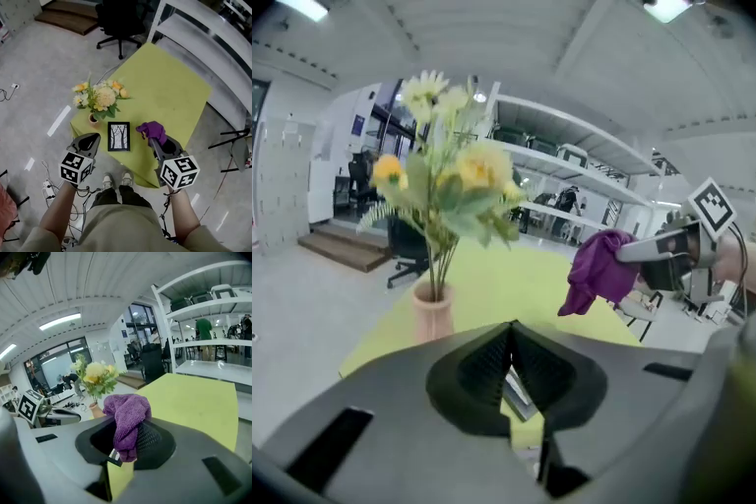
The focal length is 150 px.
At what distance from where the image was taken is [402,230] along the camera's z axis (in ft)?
4.672

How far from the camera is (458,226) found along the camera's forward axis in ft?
0.451

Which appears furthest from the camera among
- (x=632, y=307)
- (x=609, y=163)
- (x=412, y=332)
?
(x=609, y=163)

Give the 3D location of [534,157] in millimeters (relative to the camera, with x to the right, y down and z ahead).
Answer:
(257, -810, 1138)

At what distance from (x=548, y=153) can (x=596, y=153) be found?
2.584 ft

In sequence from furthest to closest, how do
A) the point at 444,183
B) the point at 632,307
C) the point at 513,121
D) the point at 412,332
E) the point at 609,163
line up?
the point at 609,163 > the point at 513,121 > the point at 632,307 > the point at 412,332 > the point at 444,183

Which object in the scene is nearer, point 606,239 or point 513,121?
point 606,239

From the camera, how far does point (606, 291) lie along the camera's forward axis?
20.1 cm

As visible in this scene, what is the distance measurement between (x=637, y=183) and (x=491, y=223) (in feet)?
8.105

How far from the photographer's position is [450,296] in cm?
15.6

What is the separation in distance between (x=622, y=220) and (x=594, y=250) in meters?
2.270

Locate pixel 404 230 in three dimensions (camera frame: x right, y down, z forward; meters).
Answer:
(-1.082, -0.240, 1.428)

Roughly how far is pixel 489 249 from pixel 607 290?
1.932 feet

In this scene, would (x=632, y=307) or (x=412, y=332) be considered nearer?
(x=412, y=332)

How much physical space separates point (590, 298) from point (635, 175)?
7.941 feet

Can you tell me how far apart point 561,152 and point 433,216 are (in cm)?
154.5

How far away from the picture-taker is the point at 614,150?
117.9cm

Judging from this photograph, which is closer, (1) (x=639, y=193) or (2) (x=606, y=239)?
(2) (x=606, y=239)

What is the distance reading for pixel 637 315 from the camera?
0.987m

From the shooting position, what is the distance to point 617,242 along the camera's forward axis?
0.189 metres

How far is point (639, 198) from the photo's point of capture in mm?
1204

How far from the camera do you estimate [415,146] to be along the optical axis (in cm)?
470.7

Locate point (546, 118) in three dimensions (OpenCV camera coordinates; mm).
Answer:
(389, -1235, 1054)
